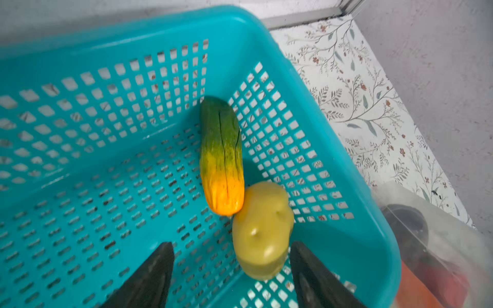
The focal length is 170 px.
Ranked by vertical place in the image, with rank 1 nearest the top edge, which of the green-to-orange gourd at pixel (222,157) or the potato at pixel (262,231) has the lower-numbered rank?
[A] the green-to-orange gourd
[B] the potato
[A] the green-to-orange gourd
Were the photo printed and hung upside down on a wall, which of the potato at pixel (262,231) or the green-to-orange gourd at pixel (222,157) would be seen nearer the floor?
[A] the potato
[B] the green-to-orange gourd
[B] the green-to-orange gourd
